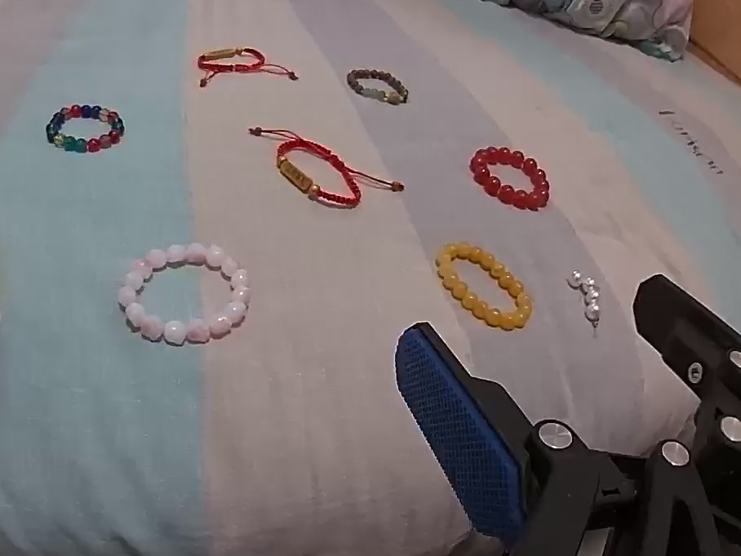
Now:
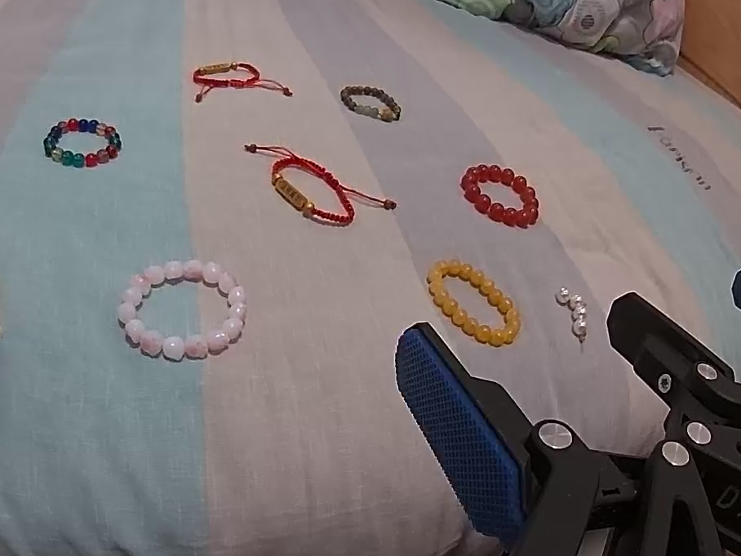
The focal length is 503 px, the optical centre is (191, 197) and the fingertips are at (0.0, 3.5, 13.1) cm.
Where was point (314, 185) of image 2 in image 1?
[320, 168]
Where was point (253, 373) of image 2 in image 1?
[254, 359]
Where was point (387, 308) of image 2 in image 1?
[392, 293]
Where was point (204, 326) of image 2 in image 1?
[206, 309]
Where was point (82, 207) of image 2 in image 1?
[81, 193]
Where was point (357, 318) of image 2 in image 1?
[361, 303]
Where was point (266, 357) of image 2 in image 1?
[267, 342]
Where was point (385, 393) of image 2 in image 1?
[388, 382]
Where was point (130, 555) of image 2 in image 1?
[129, 546]
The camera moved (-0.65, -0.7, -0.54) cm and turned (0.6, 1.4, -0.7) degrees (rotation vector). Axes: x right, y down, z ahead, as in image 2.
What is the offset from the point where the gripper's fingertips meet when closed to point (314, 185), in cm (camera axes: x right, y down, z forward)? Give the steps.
In image 1: (320, 168)
Lens distortion: small
Without the rotation = (320, 168) rotated by (-0.6, -1.4, 0.7) degrees = (307, 175)
Parallax in y = 175 − 185 = -10 px
Pixels from centre = 175 − 197 = -22 px
Depth = (focal length × move down − pixels from centre × move ahead) / parallax = (503 × (-0.7) − (-22) × (-0.54)) / (-10) = (-352.1 − 11.88) / (-10) = -363.98 / (-10) = 36.4 cm
Right of the camera ≈ 9.1 cm
Down from the camera ≈ -0.9 cm
Offset = (right, down, depth) − fingertips = (9.1, -0.9, 36.4) − (0.0, 3.5, 13.1) = (9.1, -4.4, 23.3) cm
Is that point where the fingertips would close? no
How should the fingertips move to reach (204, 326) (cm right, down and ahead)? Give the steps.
In image 1: (206, 309)
Lens distortion: small
Without the rotation = (206, 309) rotated by (-0.6, -1.4, 0.7) degrees = (192, 315)
Parallax in x = 192 − 204 = -12 px
Pixels from centre = 192 − 191 = 1 px
Depth = (focal length × move right − pixels from centre × move ahead) / parallax = (503 × (-0.65) − 1 × (-0.54)) / (-12) = (-326.95 − (-0.54)) / (-12) = -326.41 / (-12) = 27.2 cm
Right of the camera = (x − centre x) × depth / focal length = (204 − 191) × 27.2 / 503 = 0.7 cm
Down from the camera = (y − centre y) × depth / focal length = (326 − 197) × 27.2 / 503 = 7.0 cm
Offset = (right, down, depth) − fingertips = (0.7, 7.0, 27.2) − (0.0, 3.5, 13.1) = (0.7, 3.5, 14.1) cm
Is that point where the fingertips would close? no
